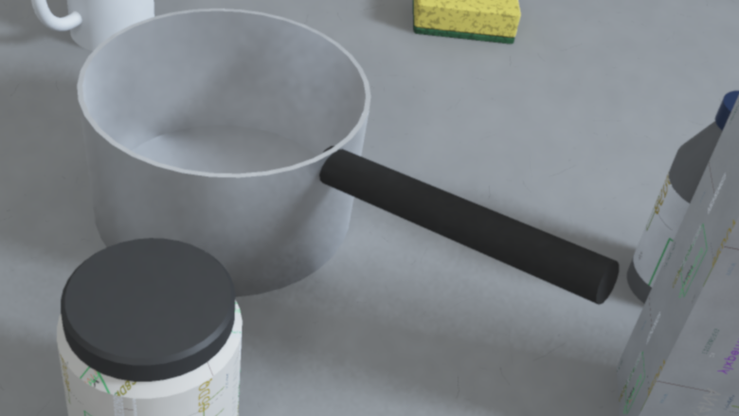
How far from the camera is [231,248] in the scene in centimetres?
53.8

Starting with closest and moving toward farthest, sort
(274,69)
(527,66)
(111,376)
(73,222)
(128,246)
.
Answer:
1. (111,376)
2. (128,246)
3. (73,222)
4. (274,69)
5. (527,66)

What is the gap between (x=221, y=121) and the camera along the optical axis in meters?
0.679

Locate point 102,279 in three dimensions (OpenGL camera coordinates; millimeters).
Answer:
(-118, -32, -425)

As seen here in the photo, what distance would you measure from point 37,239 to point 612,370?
0.352 meters

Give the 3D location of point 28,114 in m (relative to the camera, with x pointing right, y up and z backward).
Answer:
(-0.239, 0.066, -0.672)

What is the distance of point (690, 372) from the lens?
0.468m

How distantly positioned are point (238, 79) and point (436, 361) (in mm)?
243

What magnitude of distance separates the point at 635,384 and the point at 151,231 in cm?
27.7

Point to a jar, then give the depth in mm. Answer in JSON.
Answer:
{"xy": [151, 345], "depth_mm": 401}

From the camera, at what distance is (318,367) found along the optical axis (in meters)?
0.536

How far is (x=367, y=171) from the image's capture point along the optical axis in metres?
0.512

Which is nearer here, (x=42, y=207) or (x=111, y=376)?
(x=111, y=376)

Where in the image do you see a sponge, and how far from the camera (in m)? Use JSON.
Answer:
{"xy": [465, 8], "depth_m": 0.794}

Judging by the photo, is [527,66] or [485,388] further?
[527,66]

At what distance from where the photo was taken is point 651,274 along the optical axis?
0.589 metres

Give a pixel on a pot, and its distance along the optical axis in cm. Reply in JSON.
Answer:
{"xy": [265, 121], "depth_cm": 67.7}

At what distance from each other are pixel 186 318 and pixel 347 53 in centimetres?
24.6

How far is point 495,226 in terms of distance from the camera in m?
0.469

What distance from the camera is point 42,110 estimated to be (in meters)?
0.677
